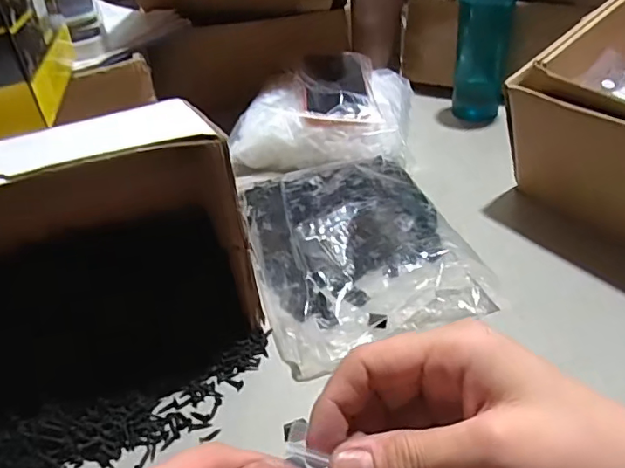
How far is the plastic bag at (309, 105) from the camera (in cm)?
65.3
